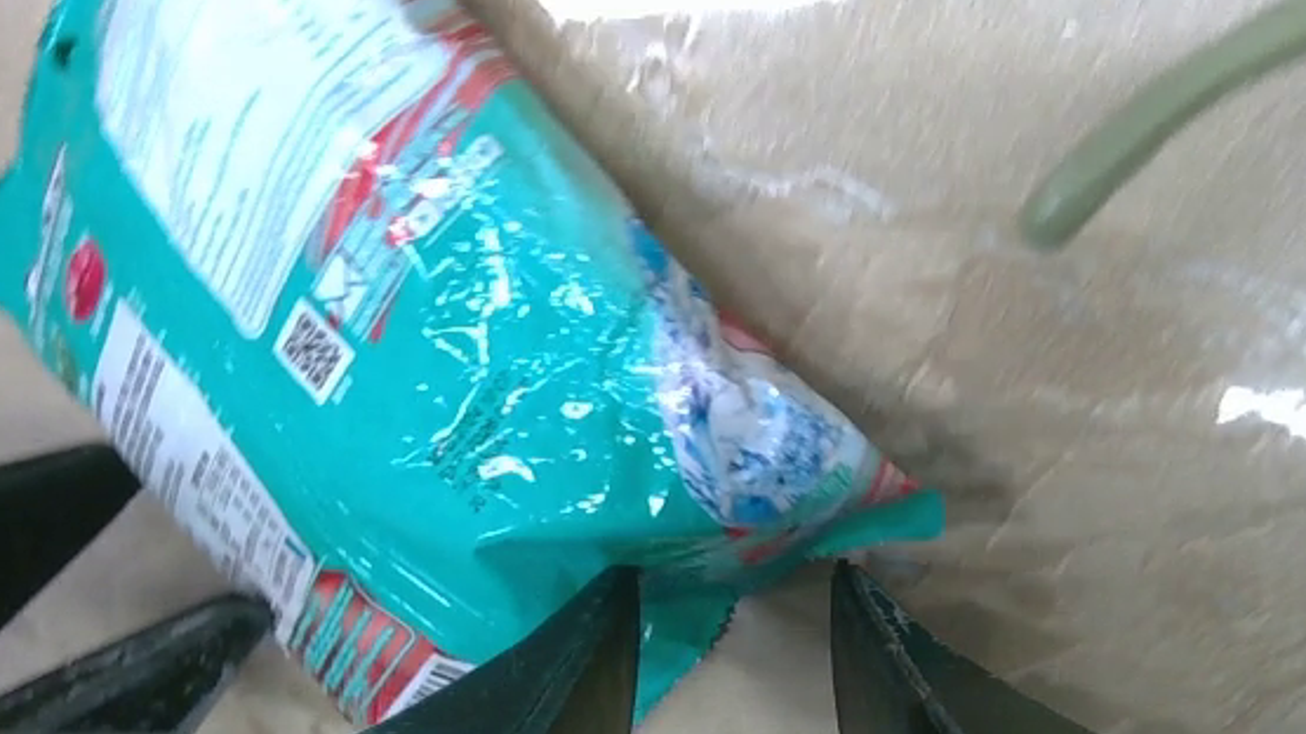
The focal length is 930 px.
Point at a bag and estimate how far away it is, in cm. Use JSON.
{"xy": [372, 325], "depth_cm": 13.3}
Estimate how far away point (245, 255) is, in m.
0.139
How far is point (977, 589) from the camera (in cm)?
14.2
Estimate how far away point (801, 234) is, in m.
0.134
